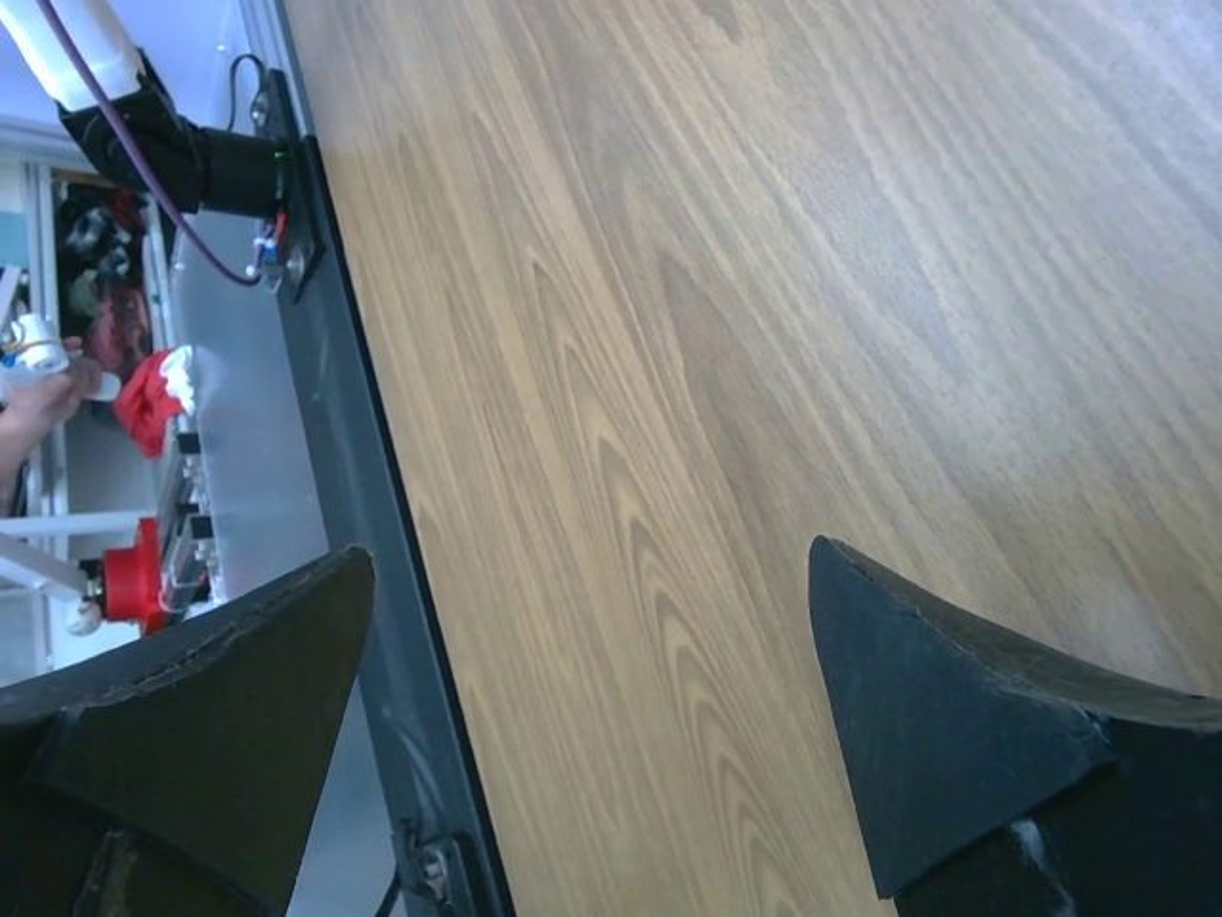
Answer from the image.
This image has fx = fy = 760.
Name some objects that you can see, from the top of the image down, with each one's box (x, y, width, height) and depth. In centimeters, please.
- red cloth: [113, 350, 70, 108]; 234.0 cm
- red plastic part: [103, 518, 65, 118]; 110.3 cm

